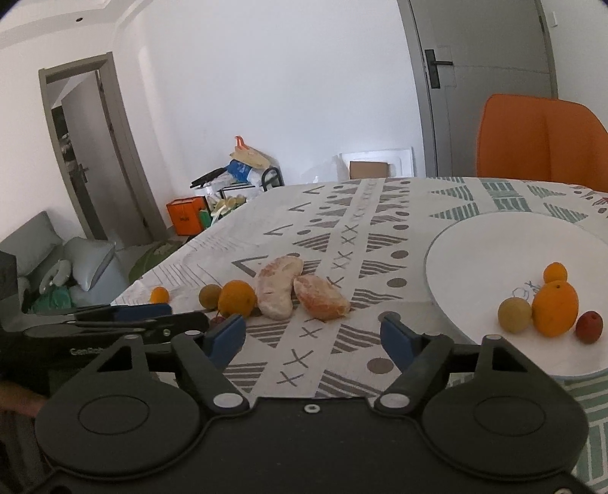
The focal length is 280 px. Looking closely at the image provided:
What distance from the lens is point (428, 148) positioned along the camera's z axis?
1504 millimetres

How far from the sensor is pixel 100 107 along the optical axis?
185.1cm

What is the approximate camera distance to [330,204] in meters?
0.463

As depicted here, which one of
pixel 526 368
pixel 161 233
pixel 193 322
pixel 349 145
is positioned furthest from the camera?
pixel 161 233

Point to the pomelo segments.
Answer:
(300, 293)

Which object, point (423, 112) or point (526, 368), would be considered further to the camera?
point (423, 112)

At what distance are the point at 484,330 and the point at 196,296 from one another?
29.3 cm

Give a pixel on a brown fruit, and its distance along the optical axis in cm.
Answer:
(514,315), 16.2 cm

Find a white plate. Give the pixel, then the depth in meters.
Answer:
(493, 250), 0.236 meters

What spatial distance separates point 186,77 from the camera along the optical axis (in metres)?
1.792

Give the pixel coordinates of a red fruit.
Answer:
(589,326)

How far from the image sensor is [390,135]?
1.563 m

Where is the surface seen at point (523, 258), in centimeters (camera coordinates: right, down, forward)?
(20.6, 0.5, 22.3)

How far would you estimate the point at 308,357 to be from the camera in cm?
20.9

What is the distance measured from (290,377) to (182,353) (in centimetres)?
13.5

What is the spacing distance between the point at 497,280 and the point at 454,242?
5.5 centimetres

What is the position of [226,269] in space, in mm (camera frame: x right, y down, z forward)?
(-109, 21, 344)

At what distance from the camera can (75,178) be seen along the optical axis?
2116 millimetres

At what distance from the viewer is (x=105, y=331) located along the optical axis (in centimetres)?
12.7

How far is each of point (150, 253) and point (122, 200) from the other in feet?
2.164

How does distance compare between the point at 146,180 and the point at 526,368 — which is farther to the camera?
the point at 146,180

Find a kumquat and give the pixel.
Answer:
(554, 272)
